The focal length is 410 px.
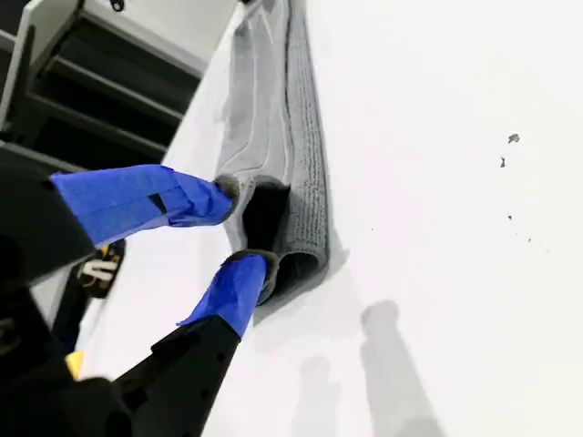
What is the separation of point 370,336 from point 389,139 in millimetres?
93

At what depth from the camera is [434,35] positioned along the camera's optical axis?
0.638 feet

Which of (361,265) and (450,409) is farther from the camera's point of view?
(361,265)

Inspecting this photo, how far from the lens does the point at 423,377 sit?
0.139 metres

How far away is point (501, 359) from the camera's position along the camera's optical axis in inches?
4.70

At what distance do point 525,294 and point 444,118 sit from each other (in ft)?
0.265

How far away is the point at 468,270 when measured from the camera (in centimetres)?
13.7

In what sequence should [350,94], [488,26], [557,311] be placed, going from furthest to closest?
[350,94] > [488,26] > [557,311]

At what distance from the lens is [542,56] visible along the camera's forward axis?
0.454ft

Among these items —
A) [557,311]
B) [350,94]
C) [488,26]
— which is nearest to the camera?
[557,311]

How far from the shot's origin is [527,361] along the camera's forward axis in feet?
0.372

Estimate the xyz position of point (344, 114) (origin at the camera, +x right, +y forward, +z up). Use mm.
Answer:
(29, 241, 60)

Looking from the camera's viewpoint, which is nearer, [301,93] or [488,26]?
[488,26]

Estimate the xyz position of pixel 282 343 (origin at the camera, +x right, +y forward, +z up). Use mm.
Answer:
(-6, 210, -64)

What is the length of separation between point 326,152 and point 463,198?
4.15 inches

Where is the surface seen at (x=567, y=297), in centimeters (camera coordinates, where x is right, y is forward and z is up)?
(7.3, 11.0, -2.1)

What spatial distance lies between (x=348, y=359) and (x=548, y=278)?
0.276ft

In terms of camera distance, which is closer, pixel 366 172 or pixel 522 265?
pixel 522 265

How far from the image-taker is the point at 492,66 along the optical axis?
0.156 m

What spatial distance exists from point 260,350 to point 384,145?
0.126 meters

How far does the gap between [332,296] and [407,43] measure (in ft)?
0.439

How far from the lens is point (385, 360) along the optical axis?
0.508ft

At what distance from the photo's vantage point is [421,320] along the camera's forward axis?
14.8 cm
